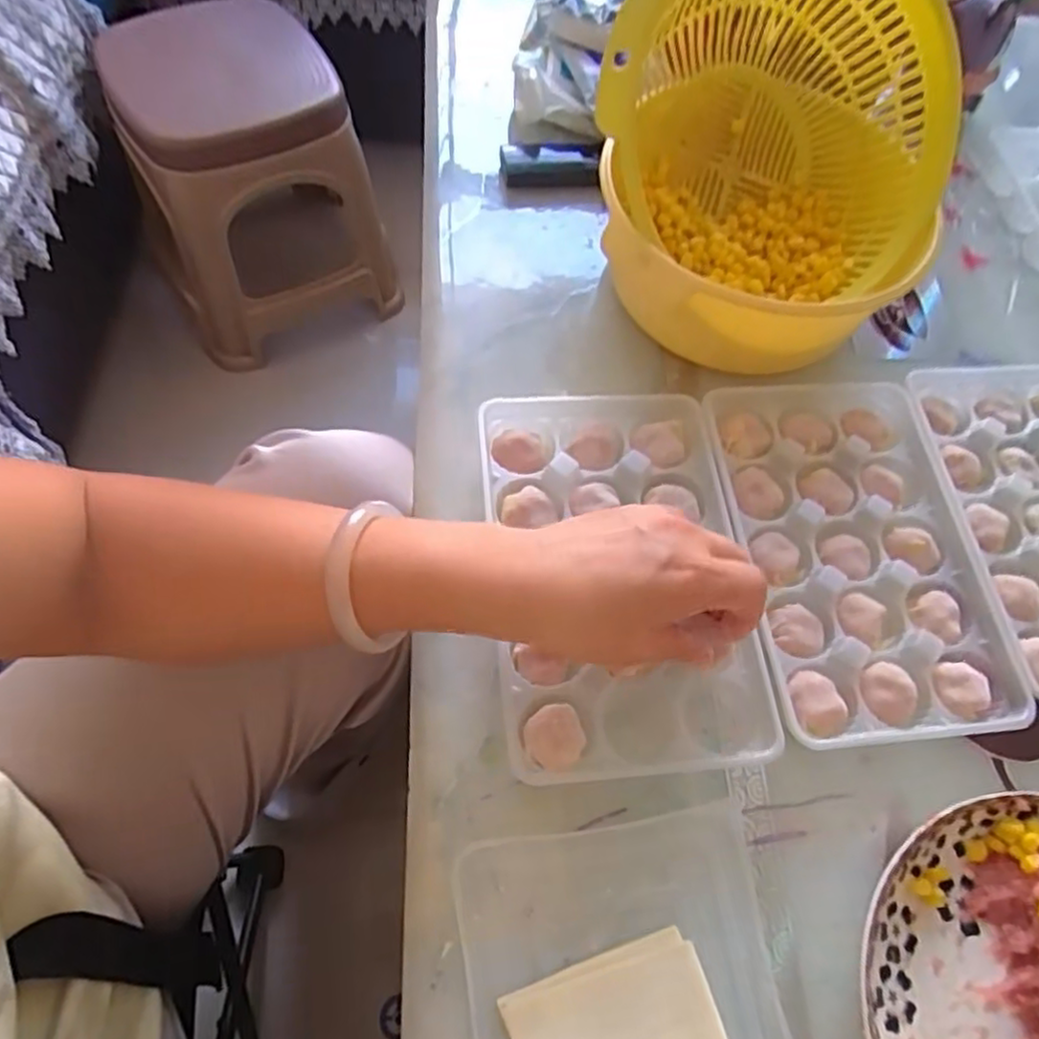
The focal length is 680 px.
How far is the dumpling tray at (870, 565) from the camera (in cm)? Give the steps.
Edge pixels: (823, 384), (917, 740)
Actual size: about 21.5 cm
Size in pixels = sqrt((917 - 823)^2 + (740 - 384)^2) = 368 px
Depth = focal length * actual size / size in pixels = 680 * 21.5 / 368 = 39.7 cm
